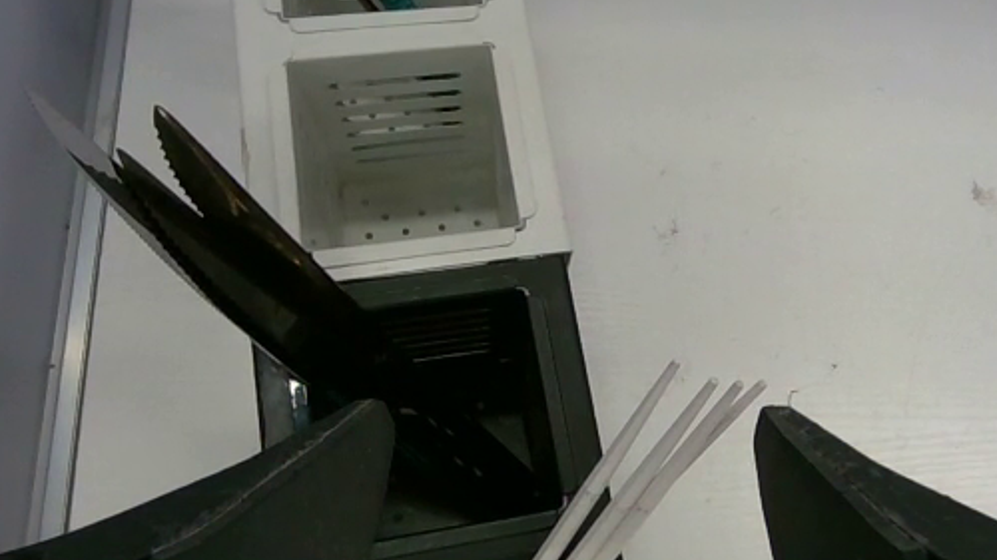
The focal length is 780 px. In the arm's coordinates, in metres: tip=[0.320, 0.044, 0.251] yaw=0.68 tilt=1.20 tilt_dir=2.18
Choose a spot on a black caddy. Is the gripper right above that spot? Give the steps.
Black caddy: at (571, 421)
Spot straight below the gripper: (516, 507)
Error right in the image ≈ 0.013 m
Error up in the image ≈ 0.021 m
Image right, in the arm's axes = (cos(yaw), sin(yaw)) = (cos(0.68), sin(0.68)) = (0.778, 0.629)
Image up, in the arm's axes = (-sin(yaw), cos(yaw)) = (-0.629, 0.778)
Move = error right · image right + error up · image up = 0.013 · (0.778, 0.629) + 0.021 · (-0.629, 0.778) = (-0.003, 0.025) m
Target = tip + move = (0.320, 0.044) + (-0.003, 0.025) = (0.317, 0.069) m
Distance to move = √((-0.003)² + 0.025²) = 0.025 m
Lined up (within 0.02 m)? 0.025 ≥ 0.02, so no
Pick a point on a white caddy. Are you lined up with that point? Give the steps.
White caddy: at (381, 34)
Spot straight below the gripper: (516, 507)
Error right in the image ≈ -0.060 m
Error up in the image ≈ 0.161 m
Image right, in the arm's axes = (cos(yaw), sin(yaw)) = (cos(0.68), sin(0.68)) = (0.778, 0.629)
Image up, in the arm's axes = (-sin(yaw), cos(yaw)) = (-0.629, 0.778)
Move = error right · image right + error up · image up = -0.060 · (0.778, 0.629) + 0.161 · (-0.629, 0.778) = (-0.148, 0.088) m
Target = tip + move = (0.320, 0.044) + (-0.148, 0.088) = (0.172, 0.132) m
Distance to move = √((-0.148)² + 0.088²) = 0.172 m
Lined up (within 0.02 m)? 0.172 ≥ 0.02, so no
